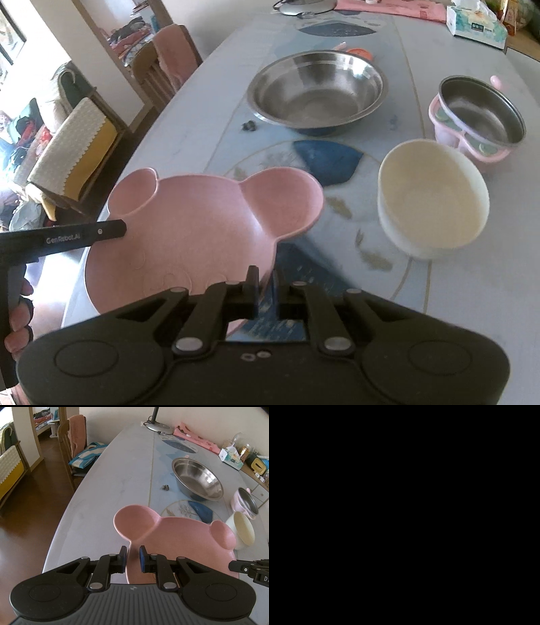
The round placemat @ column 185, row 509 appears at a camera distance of 32.4 cm.
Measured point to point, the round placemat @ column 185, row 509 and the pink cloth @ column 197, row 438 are 77.4 cm apart.
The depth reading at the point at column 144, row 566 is 9.7 cm.
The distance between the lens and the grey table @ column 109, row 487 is 32.6 cm.
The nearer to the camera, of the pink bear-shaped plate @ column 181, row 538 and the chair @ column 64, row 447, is the pink bear-shaped plate.
